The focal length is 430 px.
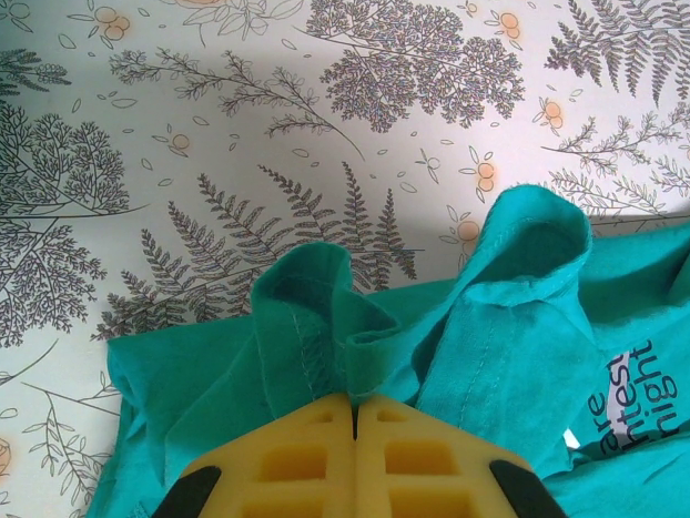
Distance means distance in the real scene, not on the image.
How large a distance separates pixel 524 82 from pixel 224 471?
0.875ft

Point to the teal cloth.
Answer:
(322, 324)

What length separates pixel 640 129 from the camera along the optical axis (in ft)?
0.884

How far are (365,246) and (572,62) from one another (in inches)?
7.03

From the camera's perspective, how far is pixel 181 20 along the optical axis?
0.217 m

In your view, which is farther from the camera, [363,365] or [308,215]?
[308,215]

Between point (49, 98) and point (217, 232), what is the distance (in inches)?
3.91

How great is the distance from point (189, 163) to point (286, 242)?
6.1 centimetres

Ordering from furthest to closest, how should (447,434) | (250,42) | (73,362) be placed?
(250,42), (73,362), (447,434)

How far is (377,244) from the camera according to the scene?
22.6 cm

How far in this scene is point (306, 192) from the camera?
221 millimetres

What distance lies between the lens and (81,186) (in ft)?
0.654

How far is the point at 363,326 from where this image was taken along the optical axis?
10.0 cm

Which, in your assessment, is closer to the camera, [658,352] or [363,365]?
[363,365]

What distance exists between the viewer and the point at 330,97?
229 millimetres

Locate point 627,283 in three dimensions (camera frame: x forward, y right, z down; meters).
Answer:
(0.243, 0.161, 0.014)

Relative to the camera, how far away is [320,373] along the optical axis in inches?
3.91

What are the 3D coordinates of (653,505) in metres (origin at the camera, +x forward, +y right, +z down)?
(0.233, 0.168, 0.134)
